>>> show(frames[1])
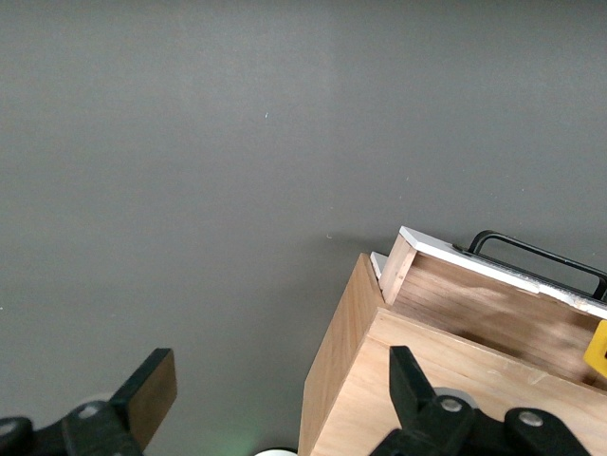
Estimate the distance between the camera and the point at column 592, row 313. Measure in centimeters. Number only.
37.0
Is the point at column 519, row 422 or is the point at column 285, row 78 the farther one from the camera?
point at column 285, row 78
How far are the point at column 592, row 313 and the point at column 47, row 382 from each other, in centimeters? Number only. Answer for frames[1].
85.4
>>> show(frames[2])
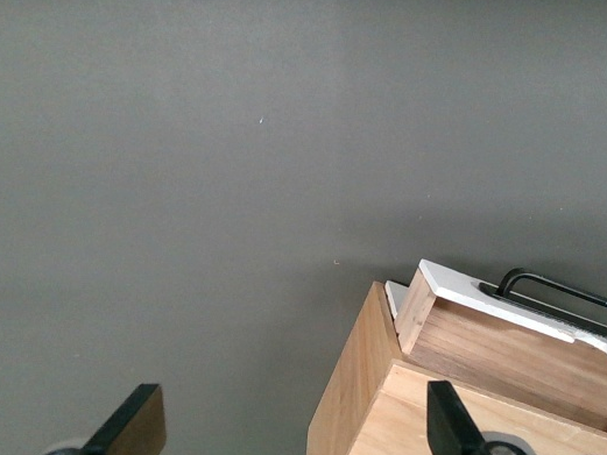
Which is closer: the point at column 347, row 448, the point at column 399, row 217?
point at column 347, row 448
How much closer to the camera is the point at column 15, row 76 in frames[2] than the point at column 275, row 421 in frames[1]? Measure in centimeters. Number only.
10.4
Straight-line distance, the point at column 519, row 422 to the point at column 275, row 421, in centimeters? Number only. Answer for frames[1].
65.6
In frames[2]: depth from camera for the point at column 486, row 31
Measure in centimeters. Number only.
52.0
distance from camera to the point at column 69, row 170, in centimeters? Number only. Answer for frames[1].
57.7
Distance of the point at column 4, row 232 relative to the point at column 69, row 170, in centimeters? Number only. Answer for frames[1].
16.5
